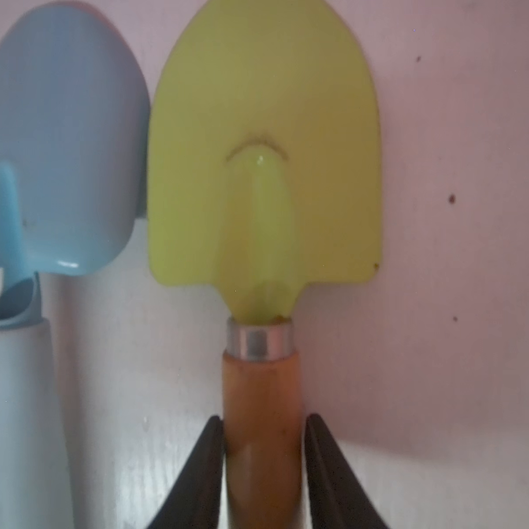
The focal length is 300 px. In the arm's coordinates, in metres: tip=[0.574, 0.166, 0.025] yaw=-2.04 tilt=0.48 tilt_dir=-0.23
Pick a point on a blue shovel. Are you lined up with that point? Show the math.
Blue shovel: at (45, 137)
Going straight down, the gripper lands at: (266, 433)
Gap right in the image ≈ -0.064 m
Gap up in the image ≈ 0.086 m
Image right, in the arm's axes = (cos(yaw), sin(yaw)) = (cos(-2.04), sin(-2.04)) = (-0.452, -0.892)
Image up, in the arm's axes = (-sin(yaw), cos(yaw)) = (0.892, -0.452)
Move = gap right * image right + gap up * image up = -0.064 * (-0.452, -0.892) + 0.086 * (0.892, -0.452) = (0.106, 0.018) m
New position = tip + move = (0.574, 0.166) + (0.106, 0.018) = (0.680, 0.184) m
Length of the move = sqrt(0.106^2 + 0.018^2) = 0.108 m
Lined up (within 0.02 m)? 0.108 >= 0.02, so no
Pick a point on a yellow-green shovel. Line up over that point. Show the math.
Yellow-green shovel: at (262, 183)
Going straight down, the gripper lands at: (266, 433)
Gap right in the image ≈ 0.001 m
Gap up in the image ≈ 0.071 m
Image right, in the arm's axes = (cos(yaw), sin(yaw)) = (cos(-2.04), sin(-2.04)) = (-0.452, -0.892)
Image up, in the arm's axes = (-sin(yaw), cos(yaw)) = (0.892, -0.452)
Move = gap right * image right + gap up * image up = 0.001 * (-0.452, -0.892) + 0.071 * (0.892, -0.452) = (0.063, -0.033) m
New position = tip + move = (0.574, 0.166) + (0.063, -0.033) = (0.637, 0.133) m
Length of the move = sqrt(0.063^2 + (-0.033)^2) = 0.071 m
Lined up already (within 0.02 m)? 0.071 >= 0.02, so no
